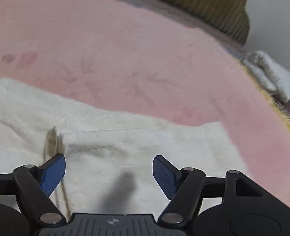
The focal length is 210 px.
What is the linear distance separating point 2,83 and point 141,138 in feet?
0.450

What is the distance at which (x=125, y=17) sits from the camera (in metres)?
0.490

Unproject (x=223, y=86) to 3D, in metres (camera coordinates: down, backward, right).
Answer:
(-0.074, -0.481, 0.195)

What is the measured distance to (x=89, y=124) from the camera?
167mm

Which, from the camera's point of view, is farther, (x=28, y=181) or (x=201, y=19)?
(x=201, y=19)

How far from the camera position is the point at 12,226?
0.164 feet

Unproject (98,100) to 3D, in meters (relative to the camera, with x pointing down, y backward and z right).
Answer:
(-0.020, -0.238, -0.055)

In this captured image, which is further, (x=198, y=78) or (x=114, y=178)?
(x=198, y=78)

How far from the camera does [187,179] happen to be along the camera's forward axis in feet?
0.311

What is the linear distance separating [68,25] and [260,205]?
0.376 m

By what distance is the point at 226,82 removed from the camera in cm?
51.4

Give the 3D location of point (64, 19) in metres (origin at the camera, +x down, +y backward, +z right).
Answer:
(-0.185, -0.337, -0.145)

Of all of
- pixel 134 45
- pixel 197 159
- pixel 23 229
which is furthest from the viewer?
pixel 134 45

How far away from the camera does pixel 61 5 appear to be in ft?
1.222

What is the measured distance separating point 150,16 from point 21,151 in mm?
605

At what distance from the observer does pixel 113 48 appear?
34.3cm

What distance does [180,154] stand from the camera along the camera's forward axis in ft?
0.678

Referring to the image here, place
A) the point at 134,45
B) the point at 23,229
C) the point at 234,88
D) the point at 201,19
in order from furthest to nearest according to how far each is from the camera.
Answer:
the point at 201,19
the point at 234,88
the point at 134,45
the point at 23,229

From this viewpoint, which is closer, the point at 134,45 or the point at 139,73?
the point at 139,73

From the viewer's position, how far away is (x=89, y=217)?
0.204ft

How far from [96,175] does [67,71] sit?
0.518 ft

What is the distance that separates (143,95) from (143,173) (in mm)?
148

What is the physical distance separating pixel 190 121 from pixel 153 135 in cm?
12.0
